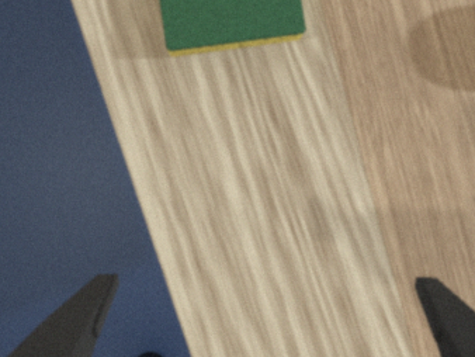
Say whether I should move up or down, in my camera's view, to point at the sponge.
Move up in the image.
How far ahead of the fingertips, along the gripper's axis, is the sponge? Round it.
22 cm along the approach axis.
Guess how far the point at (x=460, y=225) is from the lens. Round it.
The point at (x=460, y=225) sits about 37 cm away.
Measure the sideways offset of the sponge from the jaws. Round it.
Best guess: 3 cm left.
